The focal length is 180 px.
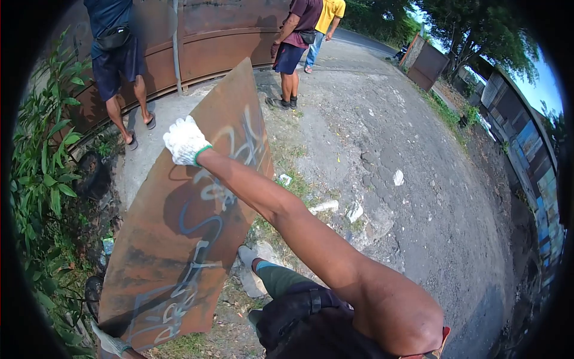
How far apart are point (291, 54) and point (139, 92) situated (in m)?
1.282

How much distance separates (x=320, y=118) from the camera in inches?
80.87

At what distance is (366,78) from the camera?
3095 millimetres

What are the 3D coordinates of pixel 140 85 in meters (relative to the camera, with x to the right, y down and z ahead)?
(-1.087, -0.702, 0.844)

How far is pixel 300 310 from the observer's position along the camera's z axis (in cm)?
39.3

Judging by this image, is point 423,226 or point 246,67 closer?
point 246,67

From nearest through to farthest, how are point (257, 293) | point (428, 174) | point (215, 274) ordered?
1. point (215, 274)
2. point (257, 293)
3. point (428, 174)

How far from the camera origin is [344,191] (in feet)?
5.537

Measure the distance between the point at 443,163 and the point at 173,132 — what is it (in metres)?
3.731

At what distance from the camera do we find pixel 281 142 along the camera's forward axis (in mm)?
1676

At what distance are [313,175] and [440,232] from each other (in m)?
1.929

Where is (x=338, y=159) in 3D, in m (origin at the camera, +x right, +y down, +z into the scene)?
(0.491, -0.233, 1.842)

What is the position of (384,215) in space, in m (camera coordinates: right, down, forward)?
(0.964, 0.341, 1.690)

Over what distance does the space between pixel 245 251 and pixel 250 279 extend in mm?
201

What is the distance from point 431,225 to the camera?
1.786m

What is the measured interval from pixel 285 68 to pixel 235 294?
1.861 meters

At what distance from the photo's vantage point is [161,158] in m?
0.391

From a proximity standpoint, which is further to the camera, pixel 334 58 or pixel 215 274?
pixel 334 58

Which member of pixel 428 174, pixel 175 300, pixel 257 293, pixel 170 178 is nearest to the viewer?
pixel 170 178

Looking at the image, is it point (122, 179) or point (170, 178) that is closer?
point (170, 178)

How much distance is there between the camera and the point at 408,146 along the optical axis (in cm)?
234.7

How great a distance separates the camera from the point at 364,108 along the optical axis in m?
2.447

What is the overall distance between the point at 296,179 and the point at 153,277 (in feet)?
4.179
